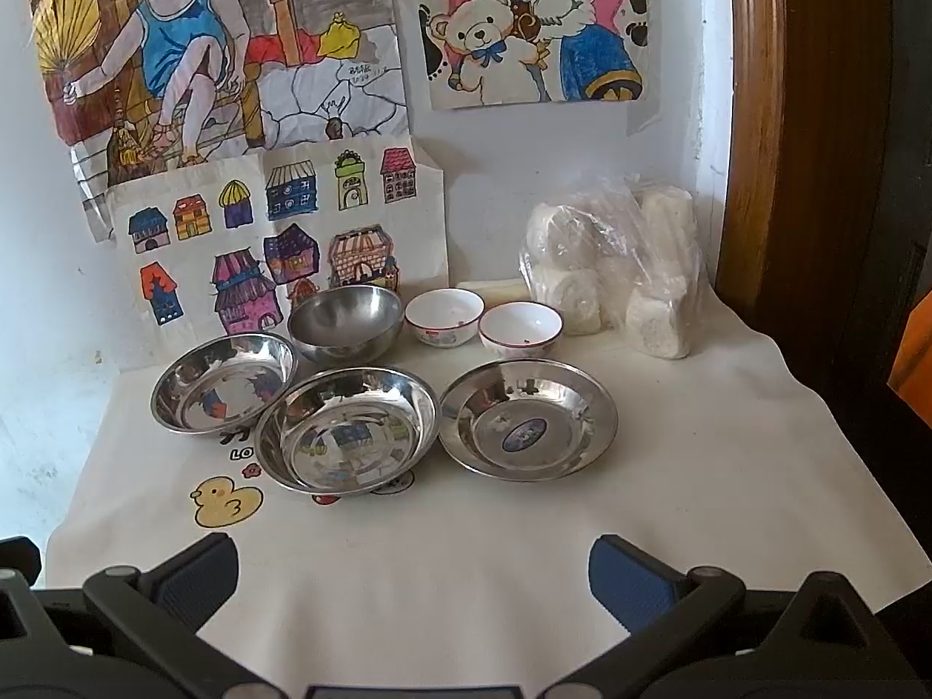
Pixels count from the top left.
Query: What horizontal direction, left or right, takes the round deep steel bowl near (x=347, y=324) to the metal plate near (x=511, y=417) in this picture?
Result: right
Query: If the fingers spread to 6 centimeters, is the metal plate near (x=511, y=417) narrow enough for them? Return a boolean.
Result: false
